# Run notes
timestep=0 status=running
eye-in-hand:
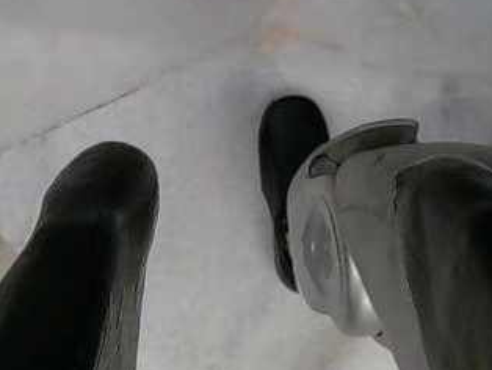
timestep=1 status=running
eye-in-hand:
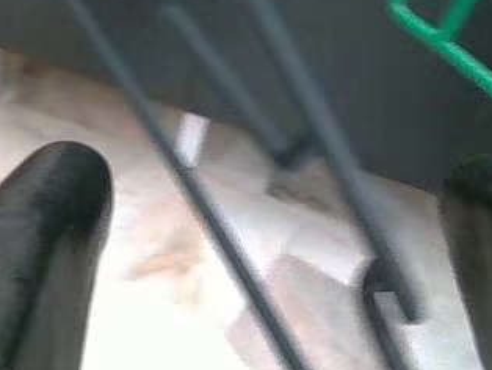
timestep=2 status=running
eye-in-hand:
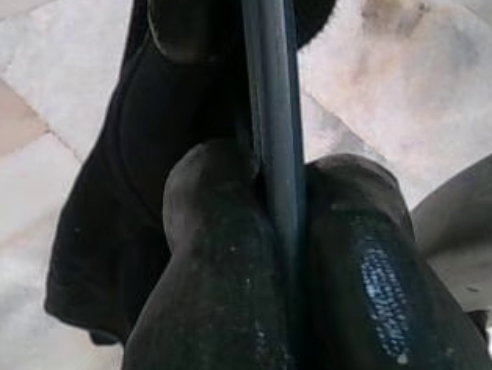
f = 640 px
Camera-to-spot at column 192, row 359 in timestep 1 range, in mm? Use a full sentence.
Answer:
The spot at column 192, row 359 in timestep 1 has a depth from the camera of 915 millimeters.
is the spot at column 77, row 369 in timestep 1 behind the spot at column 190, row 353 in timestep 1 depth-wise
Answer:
nope
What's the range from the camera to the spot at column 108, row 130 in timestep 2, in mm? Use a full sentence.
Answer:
The spot at column 108, row 130 in timestep 2 appears at a camera distance of 169 millimeters.
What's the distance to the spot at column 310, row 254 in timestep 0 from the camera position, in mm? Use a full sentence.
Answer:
From the look of it, the spot at column 310, row 254 in timestep 0 is 338 millimeters from the camera.
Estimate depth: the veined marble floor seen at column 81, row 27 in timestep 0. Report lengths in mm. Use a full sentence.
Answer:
Looking through the camera, the veined marble floor seen at column 81, row 27 in timestep 0 is about 611 millimeters away.
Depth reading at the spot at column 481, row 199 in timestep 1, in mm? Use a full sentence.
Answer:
The estimated depth of the spot at column 481, row 199 in timestep 1 from the camera is 89 millimeters.
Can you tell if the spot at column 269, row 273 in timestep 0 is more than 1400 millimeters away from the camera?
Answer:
nope
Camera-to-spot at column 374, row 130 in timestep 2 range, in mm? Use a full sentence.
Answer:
Relative to the camera, the spot at column 374, row 130 in timestep 2 sits at a depth of 953 millimeters.
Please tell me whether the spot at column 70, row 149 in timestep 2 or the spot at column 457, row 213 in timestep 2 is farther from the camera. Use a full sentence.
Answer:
Between the spot at column 70, row 149 in timestep 2 and the spot at column 457, row 213 in timestep 2, the one lying at greater depth is the spot at column 70, row 149 in timestep 2.
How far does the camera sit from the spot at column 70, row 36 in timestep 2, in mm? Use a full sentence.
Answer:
Along the camera's viewing axis, the spot at column 70, row 36 in timestep 2 is 994 millimeters out.
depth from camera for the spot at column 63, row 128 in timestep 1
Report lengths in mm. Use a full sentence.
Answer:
The camera sees the spot at column 63, row 128 in timestep 1 at a depth of 1154 millimeters.
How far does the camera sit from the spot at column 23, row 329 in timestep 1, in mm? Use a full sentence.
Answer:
The distance from the camera to the spot at column 23, row 329 in timestep 1 comes out to 63 millimeters.
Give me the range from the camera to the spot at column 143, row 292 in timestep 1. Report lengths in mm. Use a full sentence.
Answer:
Along the camera's viewing axis, the spot at column 143, row 292 in timestep 1 is 966 millimeters out.
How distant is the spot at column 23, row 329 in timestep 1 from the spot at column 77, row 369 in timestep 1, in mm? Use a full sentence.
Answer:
The Euclidean distance from the spot at column 77, row 369 in timestep 1 to the spot at column 23, row 329 in timestep 1 measures 21 millimeters.
